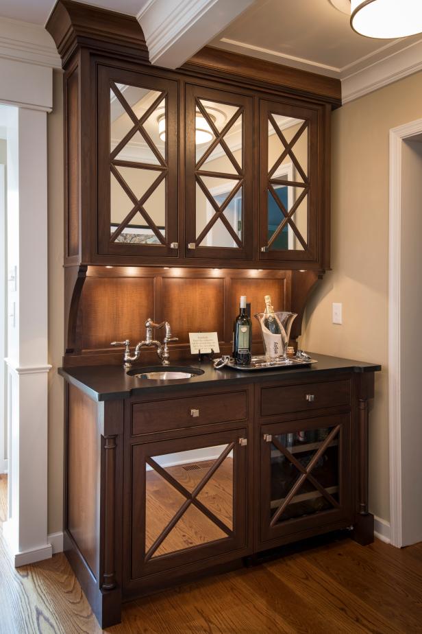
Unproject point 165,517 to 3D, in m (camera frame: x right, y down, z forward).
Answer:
(-0.19, 0.84, 2.13)

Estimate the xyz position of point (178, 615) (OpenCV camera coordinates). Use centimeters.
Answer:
(-13, 121, 206)

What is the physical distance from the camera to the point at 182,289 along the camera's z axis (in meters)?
2.85

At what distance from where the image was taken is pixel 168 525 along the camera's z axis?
2.14 meters

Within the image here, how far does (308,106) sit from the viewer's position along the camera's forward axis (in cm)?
285

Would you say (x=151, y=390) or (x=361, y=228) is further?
(x=361, y=228)

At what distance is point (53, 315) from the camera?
8.24 feet

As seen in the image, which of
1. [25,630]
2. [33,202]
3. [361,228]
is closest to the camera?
[25,630]

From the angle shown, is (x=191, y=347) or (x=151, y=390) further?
(x=191, y=347)

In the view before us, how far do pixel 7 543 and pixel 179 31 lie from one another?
2526 millimetres

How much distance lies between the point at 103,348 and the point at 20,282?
20.7 inches

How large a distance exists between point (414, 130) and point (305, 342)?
1377 mm

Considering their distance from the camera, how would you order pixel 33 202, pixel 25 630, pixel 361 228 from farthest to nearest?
pixel 361 228 > pixel 33 202 > pixel 25 630

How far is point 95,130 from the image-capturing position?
2.26 meters

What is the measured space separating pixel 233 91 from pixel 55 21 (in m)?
0.90

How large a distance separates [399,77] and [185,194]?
4.06 ft

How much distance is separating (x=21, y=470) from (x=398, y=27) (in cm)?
246

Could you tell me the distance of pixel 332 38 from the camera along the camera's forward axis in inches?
96.4

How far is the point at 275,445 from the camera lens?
8.01 feet

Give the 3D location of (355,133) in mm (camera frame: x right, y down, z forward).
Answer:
(814, -1034, 2873)

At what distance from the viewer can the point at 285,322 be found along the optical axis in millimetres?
2807

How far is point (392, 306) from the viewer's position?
8.72ft
